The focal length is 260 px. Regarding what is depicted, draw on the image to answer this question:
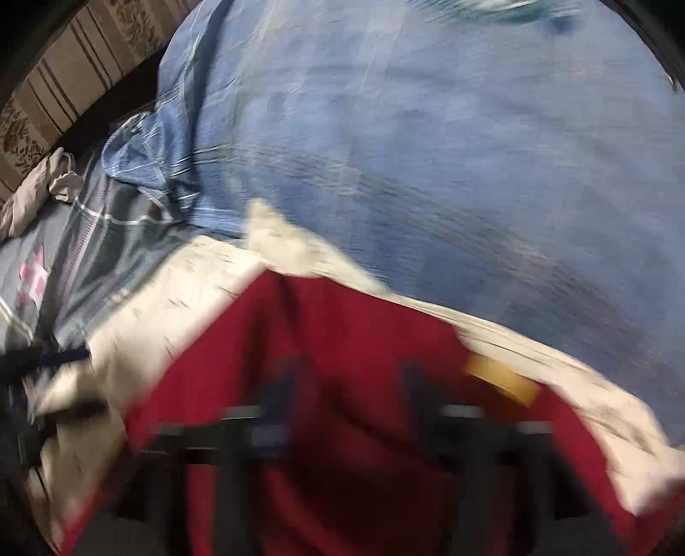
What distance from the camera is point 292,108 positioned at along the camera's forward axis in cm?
17.9

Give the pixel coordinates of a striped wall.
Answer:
[64,86]

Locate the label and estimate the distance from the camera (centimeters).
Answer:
(501,379), 13.4 centimeters

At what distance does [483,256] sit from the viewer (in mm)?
152

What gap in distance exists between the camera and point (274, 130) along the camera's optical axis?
192 mm

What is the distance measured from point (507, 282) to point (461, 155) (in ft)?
0.286

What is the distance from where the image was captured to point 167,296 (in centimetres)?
18.3

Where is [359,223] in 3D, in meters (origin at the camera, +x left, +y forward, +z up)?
(-0.009, 0.187, 0.050)

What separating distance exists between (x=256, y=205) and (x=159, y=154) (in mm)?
216

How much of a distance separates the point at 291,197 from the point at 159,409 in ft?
0.594

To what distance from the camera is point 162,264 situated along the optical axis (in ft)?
0.710

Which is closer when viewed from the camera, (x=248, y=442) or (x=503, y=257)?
(x=248, y=442)

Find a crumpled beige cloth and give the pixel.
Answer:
(43, 188)

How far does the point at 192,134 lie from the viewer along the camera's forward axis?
250mm

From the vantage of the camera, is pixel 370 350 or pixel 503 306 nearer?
pixel 370 350

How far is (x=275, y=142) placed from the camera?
0.639ft

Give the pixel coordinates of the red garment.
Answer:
(343, 334)

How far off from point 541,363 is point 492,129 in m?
0.154

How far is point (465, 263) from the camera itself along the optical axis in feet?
0.530

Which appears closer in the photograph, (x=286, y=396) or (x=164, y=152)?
(x=286, y=396)

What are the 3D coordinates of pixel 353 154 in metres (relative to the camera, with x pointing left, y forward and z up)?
(-0.005, 0.169, 0.097)
